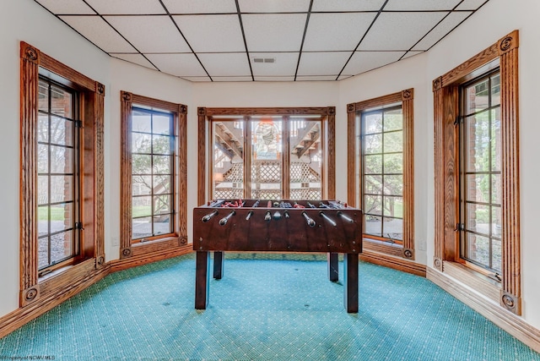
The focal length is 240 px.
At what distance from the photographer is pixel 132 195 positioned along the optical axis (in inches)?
117

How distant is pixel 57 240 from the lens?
2309mm

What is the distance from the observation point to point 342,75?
326 centimetres

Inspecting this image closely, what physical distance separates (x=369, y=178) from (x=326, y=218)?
65.5 inches

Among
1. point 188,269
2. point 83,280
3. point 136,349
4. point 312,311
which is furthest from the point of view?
point 188,269

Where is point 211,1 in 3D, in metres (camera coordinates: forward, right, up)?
(1.86, -0.46, 1.40)

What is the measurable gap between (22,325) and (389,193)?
3711 mm

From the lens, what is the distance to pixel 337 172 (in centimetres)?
344

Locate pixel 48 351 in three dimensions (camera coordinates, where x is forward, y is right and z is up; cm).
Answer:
(152, -141, -108)

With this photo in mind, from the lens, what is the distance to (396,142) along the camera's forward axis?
2988 millimetres

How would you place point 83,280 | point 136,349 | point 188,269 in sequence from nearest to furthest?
point 136,349 < point 83,280 < point 188,269

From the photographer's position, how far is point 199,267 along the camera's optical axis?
6.64 feet

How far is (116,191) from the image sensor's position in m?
2.84

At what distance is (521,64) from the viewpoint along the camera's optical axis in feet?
5.40

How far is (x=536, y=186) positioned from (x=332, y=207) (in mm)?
1415

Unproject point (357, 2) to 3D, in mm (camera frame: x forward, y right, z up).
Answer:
(1880, 688, 1403)

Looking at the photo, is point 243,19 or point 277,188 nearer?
point 243,19

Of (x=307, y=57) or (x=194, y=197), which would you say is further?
(x=194, y=197)

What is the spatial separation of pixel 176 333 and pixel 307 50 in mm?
2873

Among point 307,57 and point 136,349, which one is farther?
point 307,57

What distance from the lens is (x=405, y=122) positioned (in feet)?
9.34

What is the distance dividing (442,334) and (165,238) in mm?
3078

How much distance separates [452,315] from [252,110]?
3.16 meters
